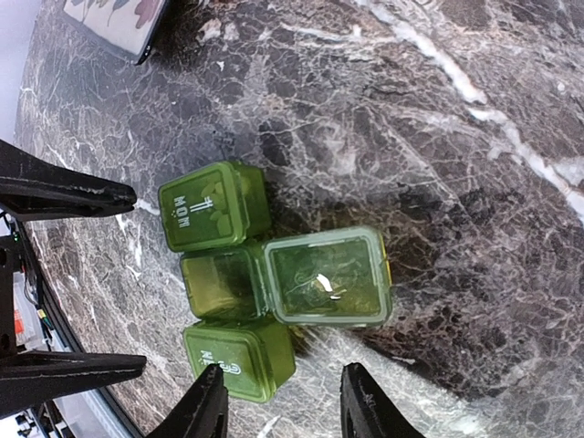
The distance separating the green pill organizer located at (252, 351) and the lid located at (329, 277) is roughly 3.7 centimetres.
A grasp on the lid located at (329, 277) requires a jaw opening of about 2.7 centimetres.
The estimated depth of the green pill organizer located at (252, 351) from the camera is 9.7 centimetres.
